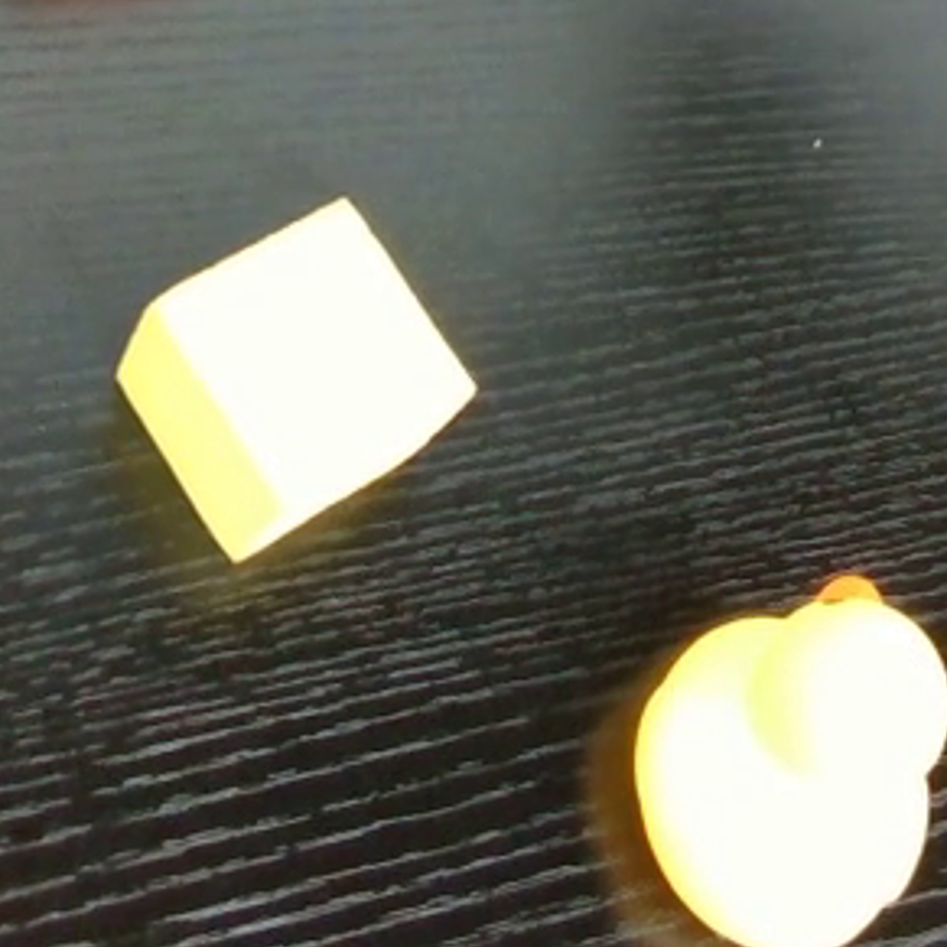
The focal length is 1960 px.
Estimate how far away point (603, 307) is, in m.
0.36
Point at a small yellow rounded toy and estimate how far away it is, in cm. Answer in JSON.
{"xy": [789, 776], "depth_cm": 29.9}
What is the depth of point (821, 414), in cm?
36.2
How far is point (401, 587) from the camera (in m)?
0.32
